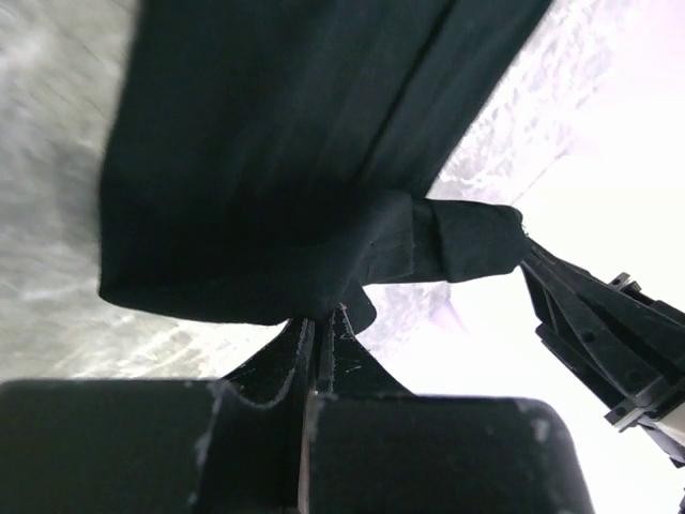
> Which one is closer up, pixel column 369, row 31 or pixel column 187, row 135? Answer in a sentence.
Comparing pixel column 369, row 31 and pixel column 187, row 135, the smaller distance from the camera belongs to pixel column 187, row 135.
> how far away is pixel column 427, row 239 from pixel column 369, row 31
Roughly is fine. Answer in a sentence.
From pixel column 369, row 31 to pixel column 427, row 239 it is 111 millimetres.
> From where the camera is, is pixel column 427, row 239 the more distant one compared to pixel column 213, row 85?
yes
> Based on this photo, what's the distance between pixel column 571, row 243 and pixel column 130, row 270? Roughly is fine. Answer in a sentence.
The 3D distance between pixel column 571, row 243 and pixel column 130, row 270 comes to 886 millimetres.
> does pixel column 130, row 270 sit closer to the lens than pixel column 632, row 213 does
yes
> What's the z-distance of pixel column 571, row 243 from the camera? Roughly is fine. Answer in a sentence.
The photo places pixel column 571, row 243 at a depth of 864 millimetres.
